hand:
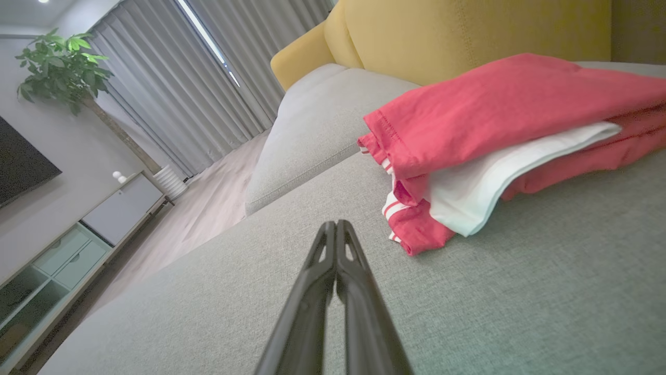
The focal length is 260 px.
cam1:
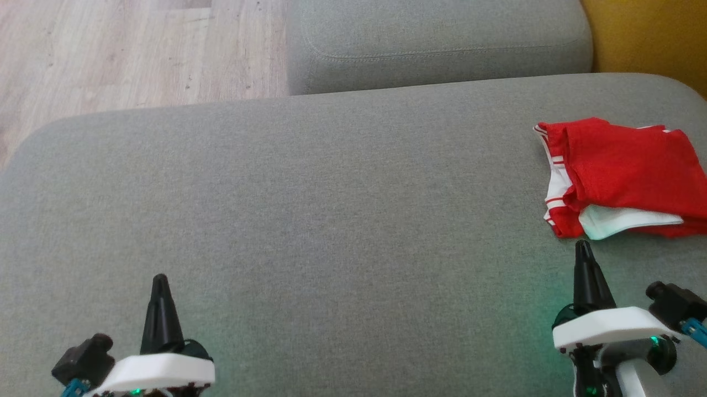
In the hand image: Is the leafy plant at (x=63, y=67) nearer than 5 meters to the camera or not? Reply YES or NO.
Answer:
YES
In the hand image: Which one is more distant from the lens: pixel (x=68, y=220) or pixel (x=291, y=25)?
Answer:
Pixel (x=291, y=25)
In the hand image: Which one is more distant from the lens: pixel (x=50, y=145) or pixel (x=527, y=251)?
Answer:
Pixel (x=50, y=145)
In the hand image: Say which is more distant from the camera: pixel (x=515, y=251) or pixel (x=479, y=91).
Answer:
Pixel (x=479, y=91)
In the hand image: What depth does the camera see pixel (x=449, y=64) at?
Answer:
0.52 meters
